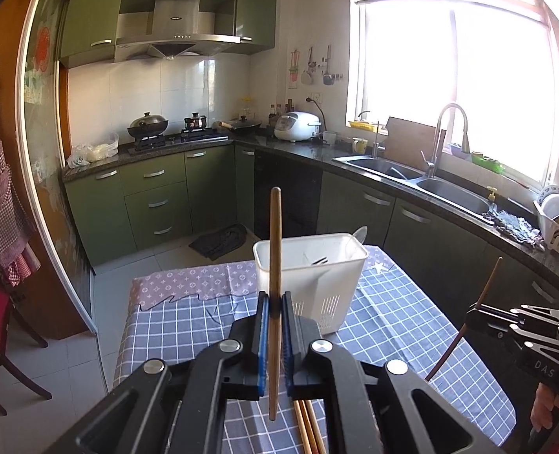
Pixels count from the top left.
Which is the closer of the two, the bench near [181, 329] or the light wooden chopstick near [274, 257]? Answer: The light wooden chopstick
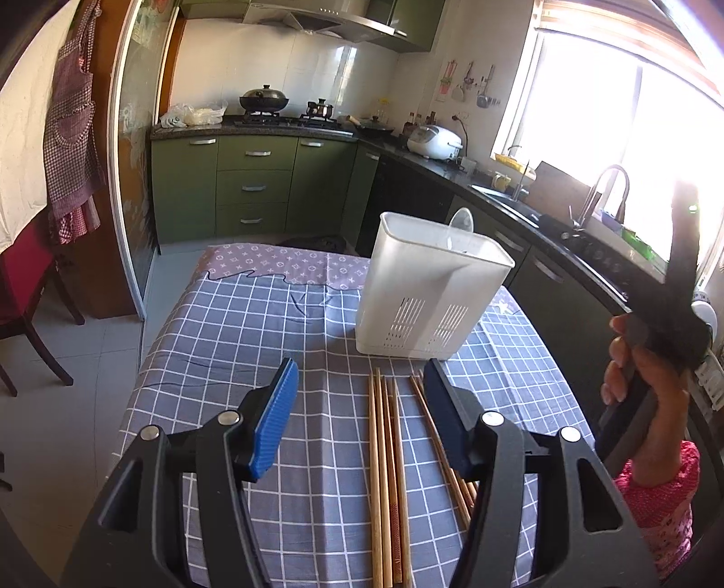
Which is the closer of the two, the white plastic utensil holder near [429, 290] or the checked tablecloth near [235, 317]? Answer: The white plastic utensil holder
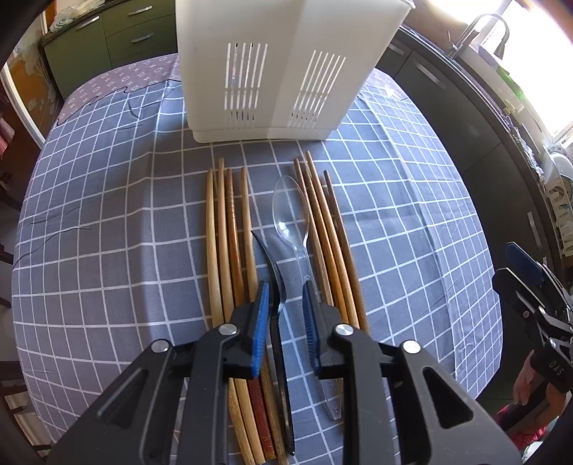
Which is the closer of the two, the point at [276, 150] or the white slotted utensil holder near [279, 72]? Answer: The white slotted utensil holder near [279, 72]
